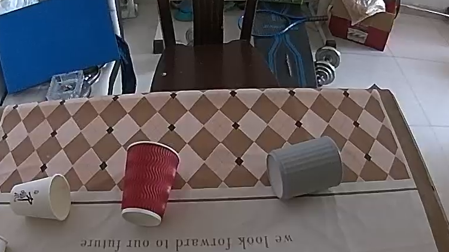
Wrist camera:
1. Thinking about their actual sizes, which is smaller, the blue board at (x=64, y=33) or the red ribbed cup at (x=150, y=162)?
The red ribbed cup.
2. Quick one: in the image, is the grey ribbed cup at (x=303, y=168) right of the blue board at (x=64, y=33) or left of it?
Right.
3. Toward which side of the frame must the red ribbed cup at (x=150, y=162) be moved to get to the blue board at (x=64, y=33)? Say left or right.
Left.
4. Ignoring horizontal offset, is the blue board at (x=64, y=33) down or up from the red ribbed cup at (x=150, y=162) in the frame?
Up.
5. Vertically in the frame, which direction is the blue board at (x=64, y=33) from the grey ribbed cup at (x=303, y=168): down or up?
Up.
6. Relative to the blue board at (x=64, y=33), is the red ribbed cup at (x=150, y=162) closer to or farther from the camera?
Closer.
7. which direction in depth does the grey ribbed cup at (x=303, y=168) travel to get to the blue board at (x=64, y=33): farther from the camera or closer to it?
Farther.
